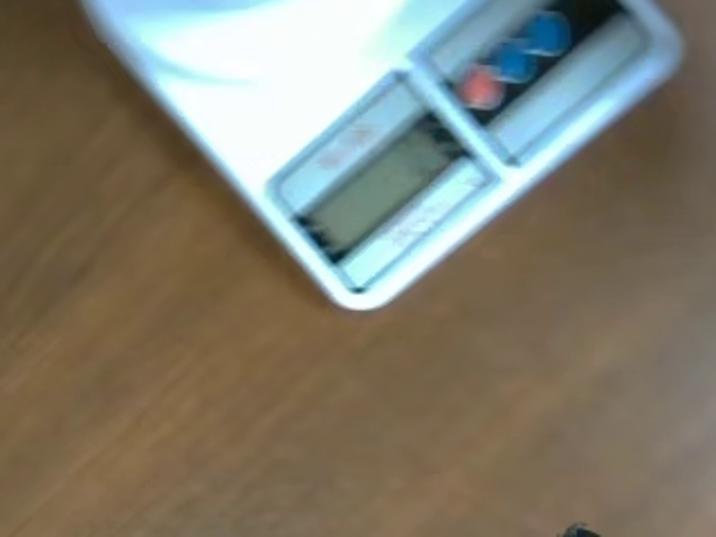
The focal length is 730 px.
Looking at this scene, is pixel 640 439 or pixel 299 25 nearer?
pixel 299 25

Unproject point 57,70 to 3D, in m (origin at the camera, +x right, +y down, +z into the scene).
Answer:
(-0.133, -0.088, 0.309)

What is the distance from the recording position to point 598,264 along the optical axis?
0.30m

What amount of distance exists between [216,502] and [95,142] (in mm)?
162

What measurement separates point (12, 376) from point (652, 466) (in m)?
0.26

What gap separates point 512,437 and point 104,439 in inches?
6.54

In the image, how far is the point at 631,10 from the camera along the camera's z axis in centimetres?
28.8

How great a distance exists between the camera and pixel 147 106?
1.004ft

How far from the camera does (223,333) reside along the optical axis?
0.30 m

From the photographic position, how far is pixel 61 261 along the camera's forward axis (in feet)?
0.99

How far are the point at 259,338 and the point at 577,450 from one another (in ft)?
0.42

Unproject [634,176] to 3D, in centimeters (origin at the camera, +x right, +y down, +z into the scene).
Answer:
(10.1, -3.4, 30.1)

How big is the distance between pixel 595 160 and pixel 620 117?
18 mm

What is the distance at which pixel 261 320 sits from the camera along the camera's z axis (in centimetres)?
29.8

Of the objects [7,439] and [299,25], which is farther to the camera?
[7,439]

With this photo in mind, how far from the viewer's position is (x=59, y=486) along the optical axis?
294 millimetres

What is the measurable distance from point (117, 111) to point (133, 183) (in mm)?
33

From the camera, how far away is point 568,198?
0.987 ft

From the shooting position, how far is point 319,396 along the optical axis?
11.65 inches

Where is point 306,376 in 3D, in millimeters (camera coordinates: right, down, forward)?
(-22, 44, 296)
